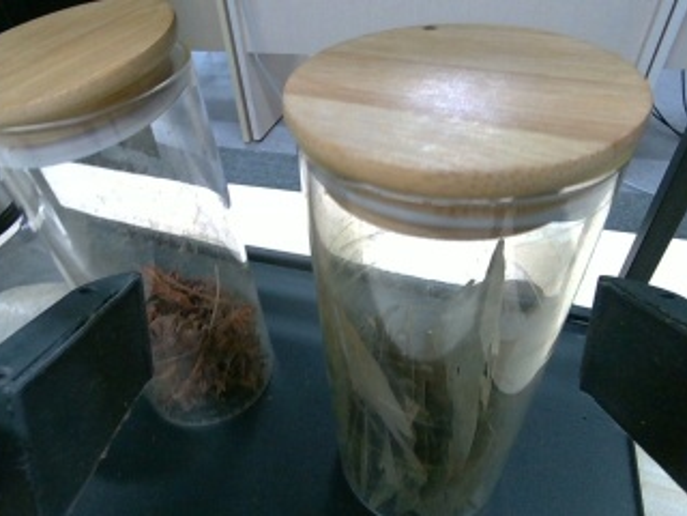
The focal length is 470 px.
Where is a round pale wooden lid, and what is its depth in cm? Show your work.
Position in the image: (454, 112)
Edge pixels: (284, 111), (647, 111)
Size in pixels = 647 - 284 = 363 px
Real size ≈ 6.1 cm
Distance from the camera = focal length × real size / size in pixels = 470 × 6.1 / 363 = 7.9 cm
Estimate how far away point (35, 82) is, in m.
0.11
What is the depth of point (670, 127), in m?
1.55
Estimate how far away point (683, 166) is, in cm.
17.4
